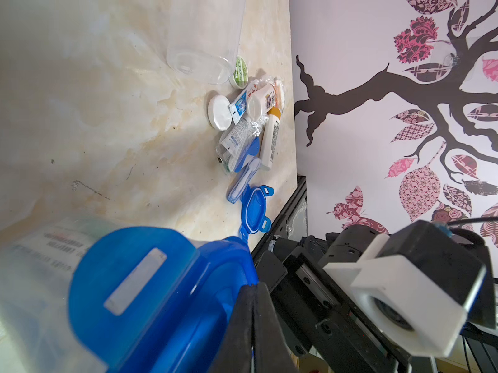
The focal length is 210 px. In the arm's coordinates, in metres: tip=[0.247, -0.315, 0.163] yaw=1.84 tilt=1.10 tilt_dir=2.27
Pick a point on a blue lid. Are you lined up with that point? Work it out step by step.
Blue lid: pixel (255, 222)
Spot straight below the gripper: (88, 239)
Gap right in the picture ≈ 0.289 m
Gap up in the picture ≈ -0.059 m (as if seen from straight overhead; perspective puts the point's pixel above the landing spot)
Picture right, in the arm's axes = (cos(yaw), sin(yaw)) = (cos(1.84), sin(1.84)) = (-0.266, 0.964)
Picture up, in the arm's axes = (-sin(yaw), cos(yaw)) = (-0.964, -0.266)
Move = gap right × picture right + gap up × picture up = 0.289 × (-0.266, 0.964) + (-0.059) × (-0.964, -0.266) = (-0.020, 0.294) m
Goal = tip + move = (0.247, -0.315) + (-0.020, 0.294) = (0.227, -0.021) m
Distance to move = √((-0.020)² + 0.294²) = 0.295 m
Lined up (within 0.02 m)? 0.295 ≥ 0.02, so no
